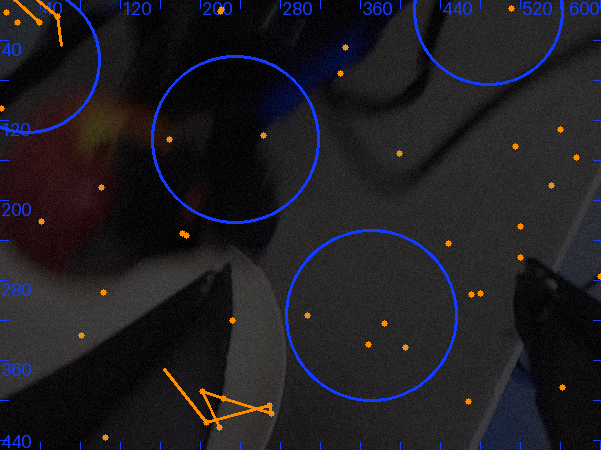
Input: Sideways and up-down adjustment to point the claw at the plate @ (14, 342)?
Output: 199 mm to the left / 183 mm down.
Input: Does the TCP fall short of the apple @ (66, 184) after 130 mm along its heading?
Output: Nope.
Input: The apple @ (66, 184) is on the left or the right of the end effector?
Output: Left.
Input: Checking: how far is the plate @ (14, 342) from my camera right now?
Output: 419 mm.
